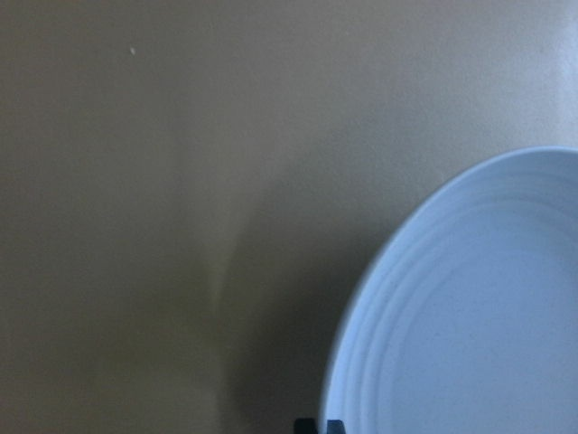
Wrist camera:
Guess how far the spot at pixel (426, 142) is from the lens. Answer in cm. 21.6 cm
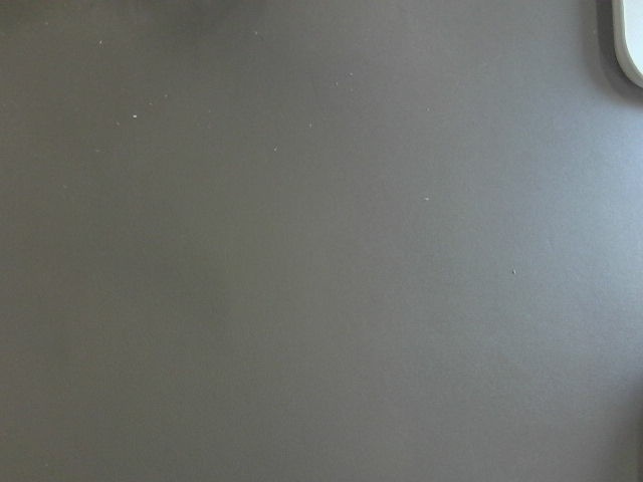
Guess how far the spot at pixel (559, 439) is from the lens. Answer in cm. 29.0 cm
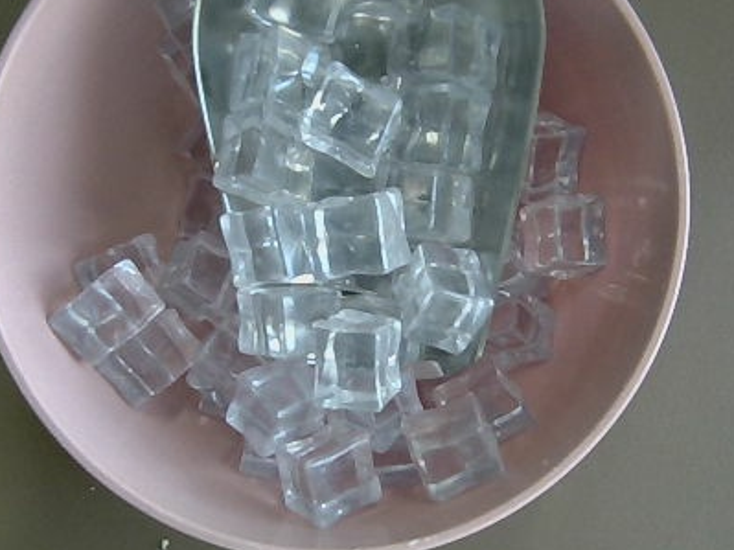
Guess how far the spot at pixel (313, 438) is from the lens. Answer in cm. 25.0 cm
